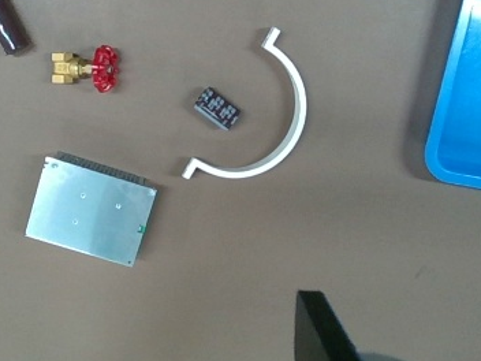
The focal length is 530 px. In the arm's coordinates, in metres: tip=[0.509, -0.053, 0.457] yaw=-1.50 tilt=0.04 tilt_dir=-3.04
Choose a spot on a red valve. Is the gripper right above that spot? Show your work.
Red valve: at (105, 62)
Going straight down, the gripper lands at: (163, 123)
Error right in the picture ≈ -0.060 m
Error up in the picture ≈ 0.073 m
Picture right, in the arm's axes = (cos(yaw), sin(yaw)) = (cos(-1.50), sin(-1.50)) = (0.071, -0.997)
Picture up, in the arm's axes = (-sin(yaw), cos(yaw)) = (0.997, 0.071)
Move = error right × picture right + error up × picture up = -0.060 × (0.071, -0.997) + 0.073 × (0.997, 0.071) = (0.069, 0.065) m
Goal = tip + move = (0.509, -0.053) + (0.069, 0.065) = (0.578, 0.012) m
Length of the move = √(0.069² + 0.065²) = 0.095 m
Lined up (within 0.02 m)? 0.095 ≥ 0.02, so no
